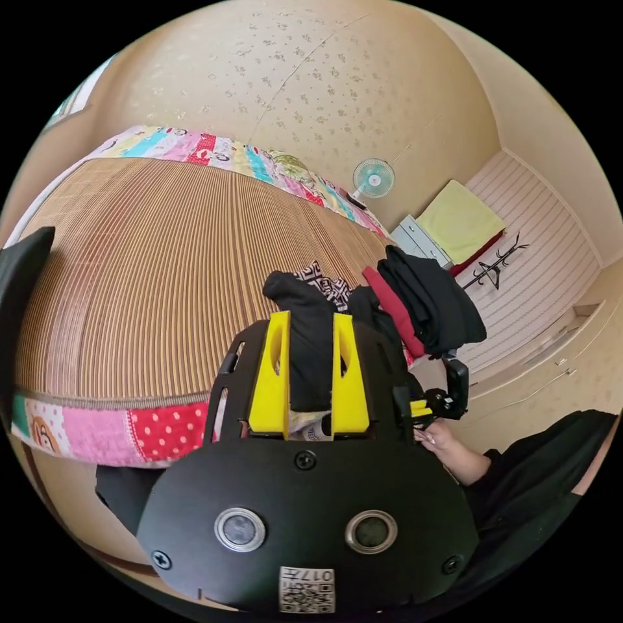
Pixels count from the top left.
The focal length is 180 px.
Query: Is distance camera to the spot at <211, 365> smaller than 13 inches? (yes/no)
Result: yes
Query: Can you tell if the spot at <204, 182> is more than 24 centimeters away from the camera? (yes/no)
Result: yes
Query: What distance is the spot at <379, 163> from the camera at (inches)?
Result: 45.9 inches
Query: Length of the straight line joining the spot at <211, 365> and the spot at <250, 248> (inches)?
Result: 11.6 inches
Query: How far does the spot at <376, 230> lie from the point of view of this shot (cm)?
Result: 129.0 centimeters
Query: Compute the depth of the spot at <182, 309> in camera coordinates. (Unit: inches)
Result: 9.5 inches
